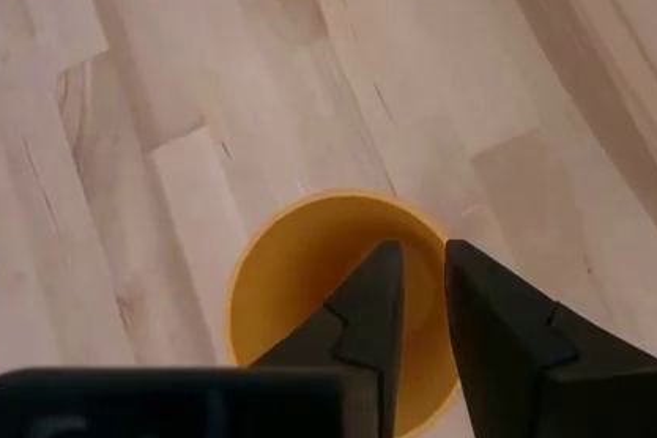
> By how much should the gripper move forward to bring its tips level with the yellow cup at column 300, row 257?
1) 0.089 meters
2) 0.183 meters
1) 0.089 meters
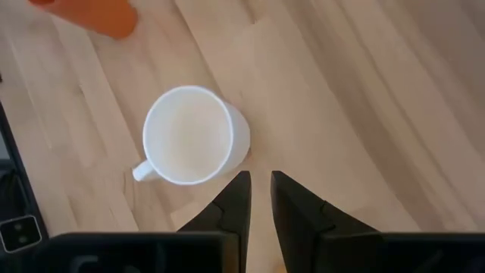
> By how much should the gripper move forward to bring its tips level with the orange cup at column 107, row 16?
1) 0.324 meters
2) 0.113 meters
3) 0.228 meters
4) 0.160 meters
3) 0.228 meters
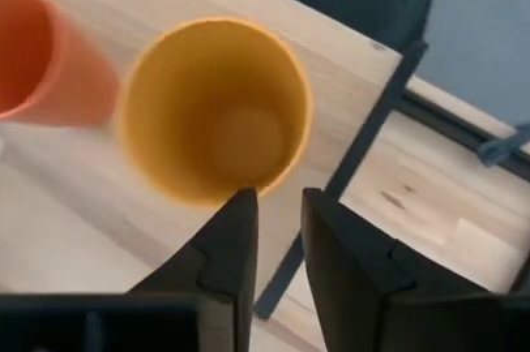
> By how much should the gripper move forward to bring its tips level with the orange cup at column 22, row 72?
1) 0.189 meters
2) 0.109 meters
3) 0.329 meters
1) 0.189 meters
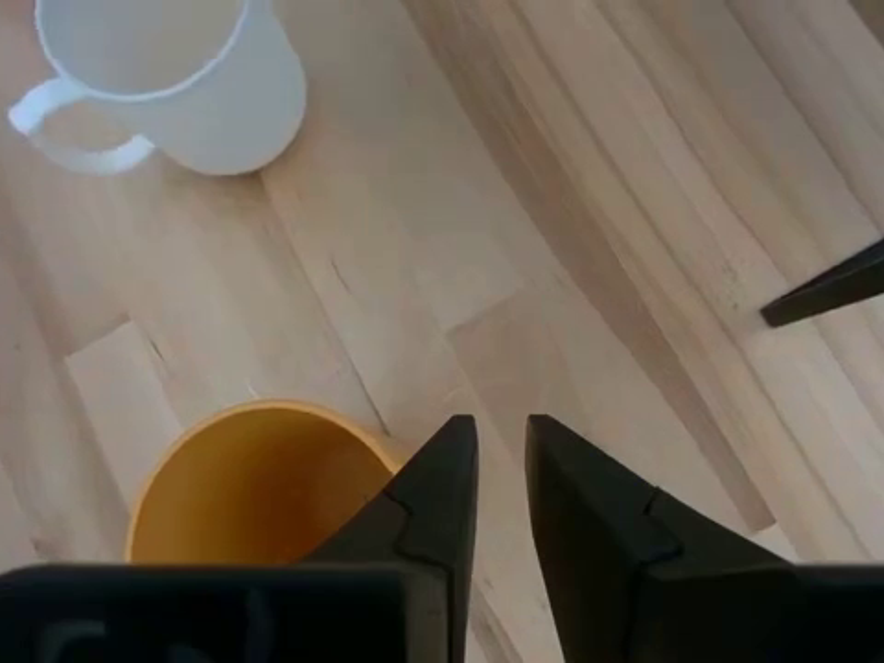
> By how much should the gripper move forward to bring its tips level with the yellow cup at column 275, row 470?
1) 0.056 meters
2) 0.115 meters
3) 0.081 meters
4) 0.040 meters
2) 0.115 meters
